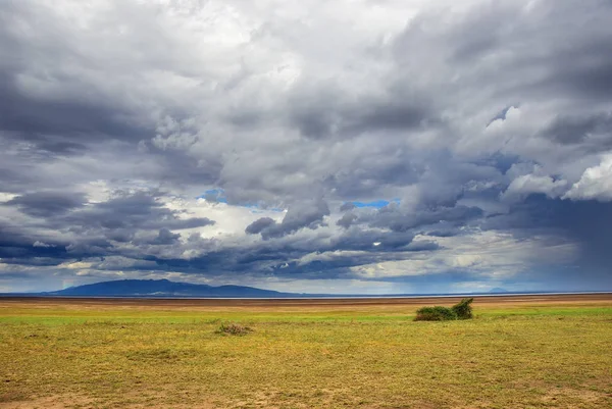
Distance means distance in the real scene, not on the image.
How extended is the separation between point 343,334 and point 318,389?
2231 cm

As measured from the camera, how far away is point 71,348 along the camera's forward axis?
32125 mm

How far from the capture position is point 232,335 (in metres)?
40.7

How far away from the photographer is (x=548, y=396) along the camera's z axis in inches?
689

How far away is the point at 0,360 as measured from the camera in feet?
88.4

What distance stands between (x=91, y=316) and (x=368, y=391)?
72.8 m

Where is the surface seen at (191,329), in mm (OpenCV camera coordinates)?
(-11578, 12658, 46281)

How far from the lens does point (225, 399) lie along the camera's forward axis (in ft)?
58.4

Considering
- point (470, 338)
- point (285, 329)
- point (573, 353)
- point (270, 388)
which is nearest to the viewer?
point (270, 388)

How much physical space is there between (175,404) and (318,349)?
15685 millimetres

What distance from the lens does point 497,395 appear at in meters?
17.7

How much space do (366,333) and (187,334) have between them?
16.5 meters

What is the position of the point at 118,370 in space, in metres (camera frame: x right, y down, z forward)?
(-9.80, 8.70, 24.02)

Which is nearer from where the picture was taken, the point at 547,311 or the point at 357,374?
the point at 357,374

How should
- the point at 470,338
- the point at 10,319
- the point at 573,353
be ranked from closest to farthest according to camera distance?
the point at 573,353 < the point at 470,338 < the point at 10,319

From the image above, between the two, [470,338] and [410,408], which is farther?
[470,338]

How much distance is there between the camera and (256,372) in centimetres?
2322

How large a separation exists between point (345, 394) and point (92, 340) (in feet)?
87.6

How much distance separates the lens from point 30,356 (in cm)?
2847

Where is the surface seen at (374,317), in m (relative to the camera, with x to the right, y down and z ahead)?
(9.90, 16.28, 65.94)

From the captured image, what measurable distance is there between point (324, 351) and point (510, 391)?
14.2 m

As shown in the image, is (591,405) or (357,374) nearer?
(591,405)

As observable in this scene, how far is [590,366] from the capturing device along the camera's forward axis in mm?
23109
